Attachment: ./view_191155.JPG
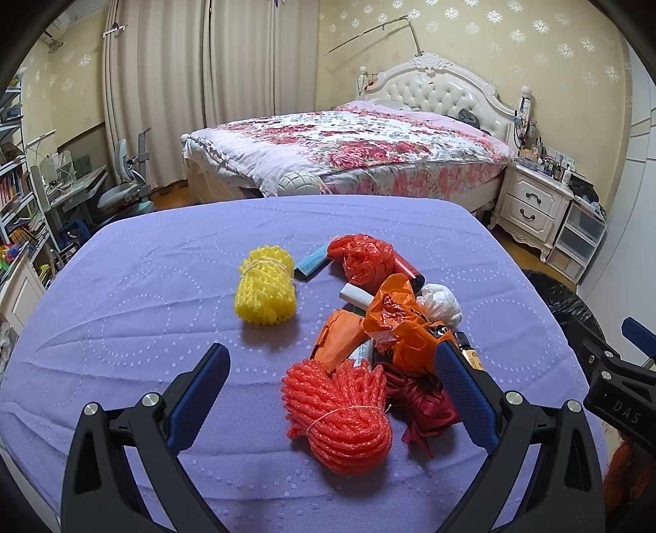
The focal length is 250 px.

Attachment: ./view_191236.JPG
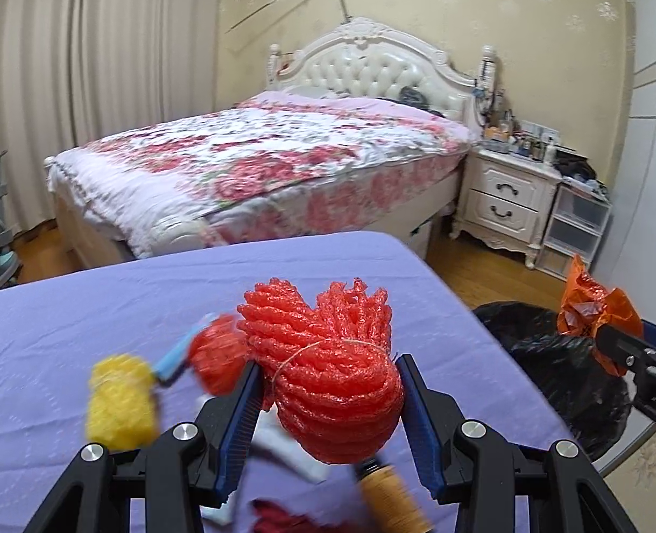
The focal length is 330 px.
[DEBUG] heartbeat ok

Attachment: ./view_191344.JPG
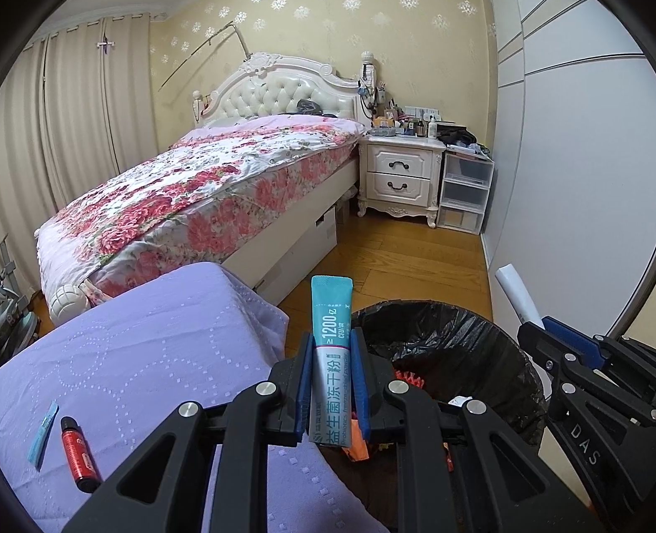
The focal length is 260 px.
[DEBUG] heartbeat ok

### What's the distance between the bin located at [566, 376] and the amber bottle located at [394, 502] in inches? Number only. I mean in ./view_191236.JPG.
15.8

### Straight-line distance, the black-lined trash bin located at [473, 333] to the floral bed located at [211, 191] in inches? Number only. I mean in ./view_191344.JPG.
25.8

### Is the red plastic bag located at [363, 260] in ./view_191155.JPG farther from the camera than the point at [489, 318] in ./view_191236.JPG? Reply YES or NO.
NO

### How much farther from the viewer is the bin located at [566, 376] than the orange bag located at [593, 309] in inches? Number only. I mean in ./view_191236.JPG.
8.9

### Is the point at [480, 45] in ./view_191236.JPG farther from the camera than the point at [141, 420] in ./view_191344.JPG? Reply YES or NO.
YES

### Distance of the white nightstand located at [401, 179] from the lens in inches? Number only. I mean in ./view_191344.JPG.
58.0

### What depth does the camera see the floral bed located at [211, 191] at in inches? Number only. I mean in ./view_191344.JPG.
23.8

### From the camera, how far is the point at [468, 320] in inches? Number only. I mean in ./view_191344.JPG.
11.1

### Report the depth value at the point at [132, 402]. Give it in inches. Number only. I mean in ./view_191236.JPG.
6.6

